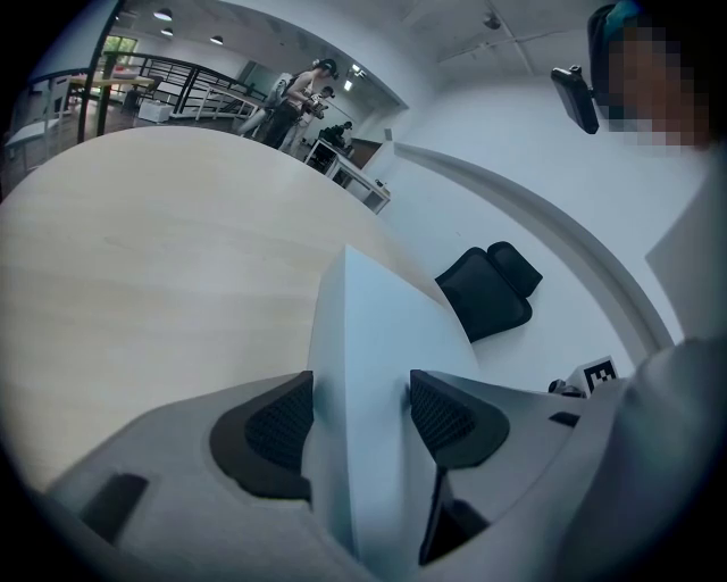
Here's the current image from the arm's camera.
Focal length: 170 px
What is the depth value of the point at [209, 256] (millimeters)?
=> The depth is 128mm.
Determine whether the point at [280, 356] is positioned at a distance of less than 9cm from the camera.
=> nope
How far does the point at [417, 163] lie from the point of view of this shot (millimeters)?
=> I'd say 1883mm.
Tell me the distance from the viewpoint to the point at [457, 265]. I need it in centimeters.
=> 99.3cm.
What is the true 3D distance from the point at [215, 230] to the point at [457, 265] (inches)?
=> Somewhere around 44.8in.
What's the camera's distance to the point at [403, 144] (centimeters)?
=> The point at [403, 144] sits about 199.9cm away.
